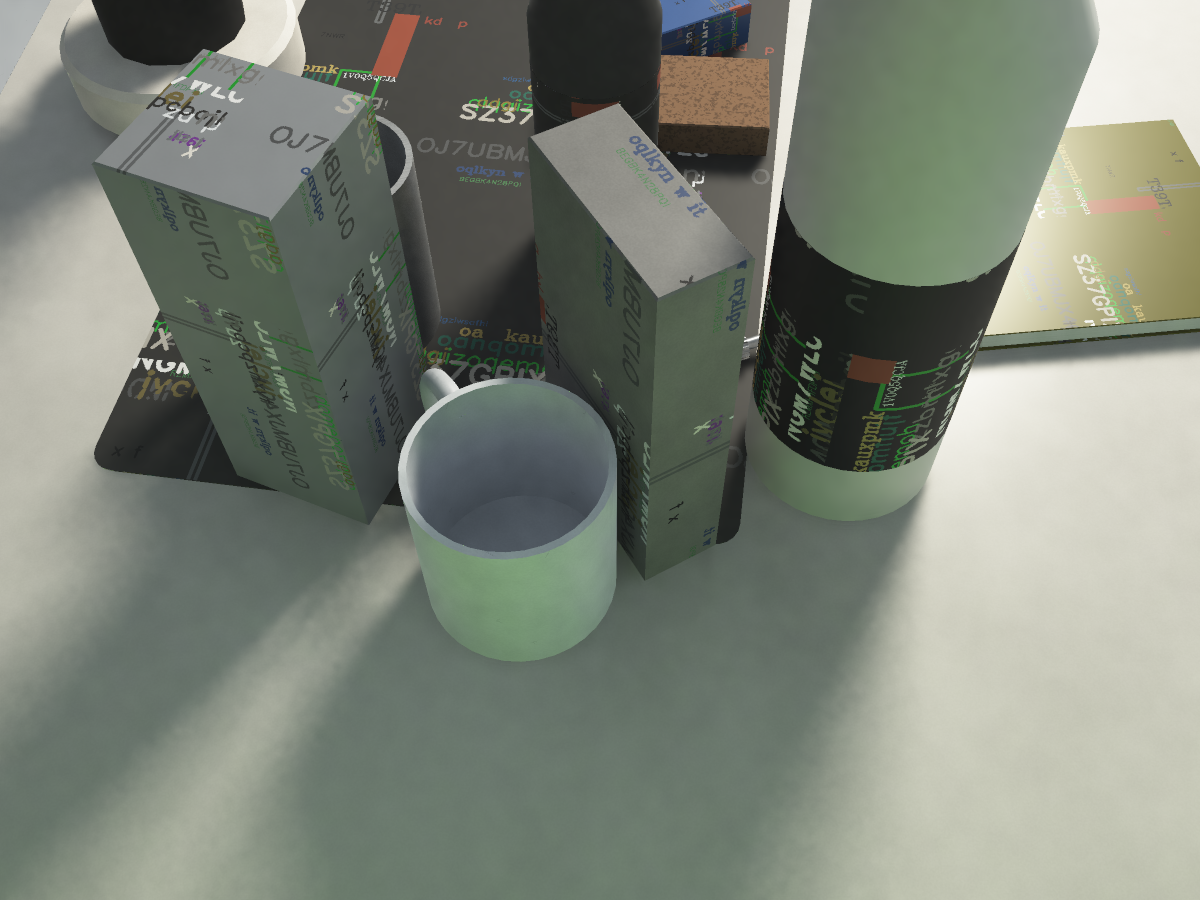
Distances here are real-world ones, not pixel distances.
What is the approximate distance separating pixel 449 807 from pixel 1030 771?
0.229 metres

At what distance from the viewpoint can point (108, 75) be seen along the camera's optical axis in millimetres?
667

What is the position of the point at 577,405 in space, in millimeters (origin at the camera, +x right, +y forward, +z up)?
(-9, 470, 17)

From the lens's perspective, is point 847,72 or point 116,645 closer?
point 847,72

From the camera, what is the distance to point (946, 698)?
49.1 cm

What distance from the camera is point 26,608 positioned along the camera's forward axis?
0.518 metres

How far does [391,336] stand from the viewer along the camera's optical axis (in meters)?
0.496

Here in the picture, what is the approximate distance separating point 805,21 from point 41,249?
468mm

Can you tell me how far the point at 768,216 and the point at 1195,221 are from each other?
0.728 feet

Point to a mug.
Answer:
(510,499)

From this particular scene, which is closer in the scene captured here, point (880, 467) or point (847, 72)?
point (847, 72)

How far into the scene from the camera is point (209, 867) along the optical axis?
455mm

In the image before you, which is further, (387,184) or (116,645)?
(116,645)

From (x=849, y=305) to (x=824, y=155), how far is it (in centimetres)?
6.0

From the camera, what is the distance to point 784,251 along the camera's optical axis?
0.444m

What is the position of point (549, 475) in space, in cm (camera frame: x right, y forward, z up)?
(-2.2, 52.6, -1.1)

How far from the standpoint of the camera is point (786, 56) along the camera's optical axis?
2.384 feet

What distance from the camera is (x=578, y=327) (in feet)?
1.490
